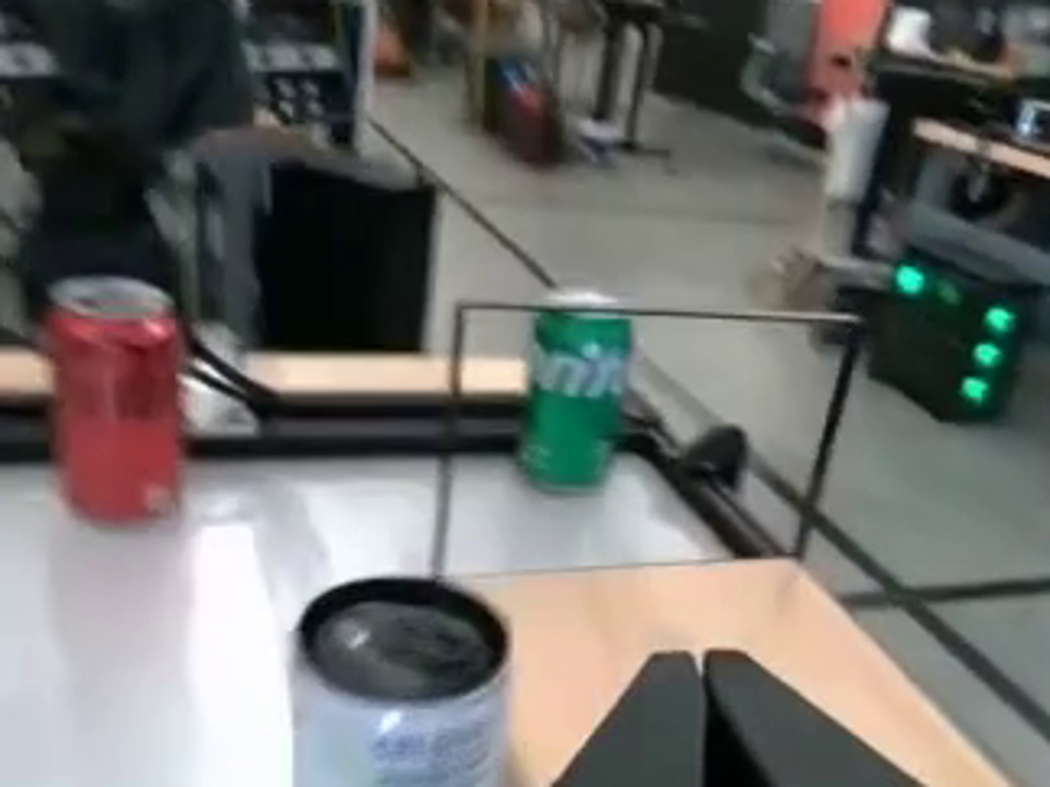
How long is the red cola can please? Roughly is fine. Reply in plain English.
Answer:
Physically, the red cola can is about 0.13 meters in length.
How wide does the red cola can measure? Roughly is fine. Reply in plain English.
Answer:
To fit around the red cola can, the fingers should spread 0.07 meters.
What depth does the camera see the red cola can at? Roughly is fine. Reply in plain English.
Answer:
The distance from the camera to the red cola can is 0.54 meters.
